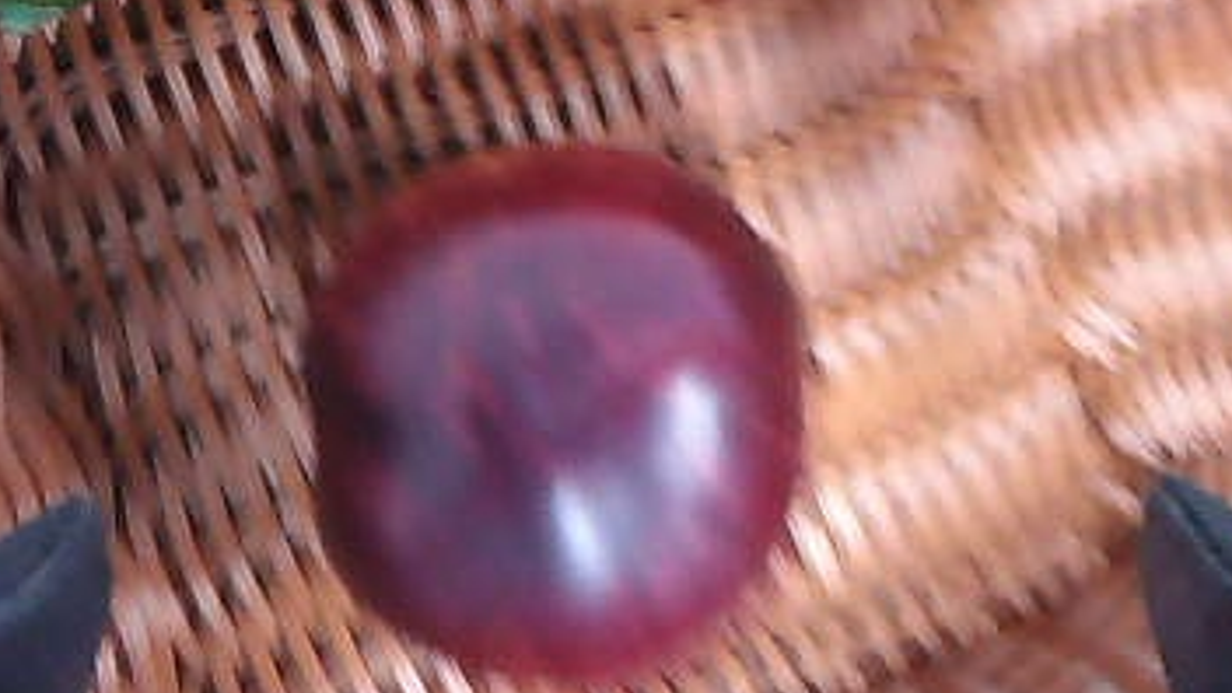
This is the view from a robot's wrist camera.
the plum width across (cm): 5.3
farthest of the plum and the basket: basket
